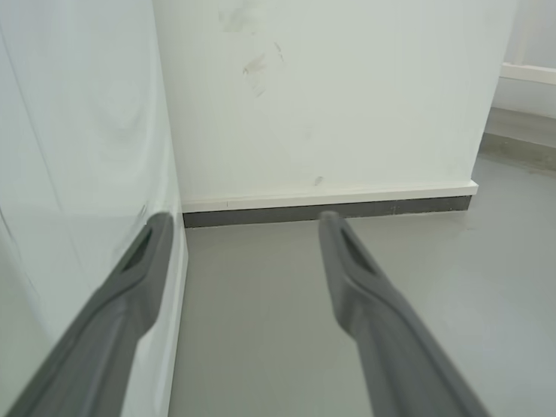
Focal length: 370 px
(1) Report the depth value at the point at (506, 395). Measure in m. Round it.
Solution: about 0.56 metres
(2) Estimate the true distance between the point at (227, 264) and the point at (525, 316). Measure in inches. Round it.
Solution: about 22 inches
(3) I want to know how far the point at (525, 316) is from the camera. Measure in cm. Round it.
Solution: about 69 centimetres
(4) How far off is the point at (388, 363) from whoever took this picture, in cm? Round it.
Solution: about 7 centimetres
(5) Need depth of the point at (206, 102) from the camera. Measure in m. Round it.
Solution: about 0.76 metres
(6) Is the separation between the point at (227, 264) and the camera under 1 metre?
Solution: yep
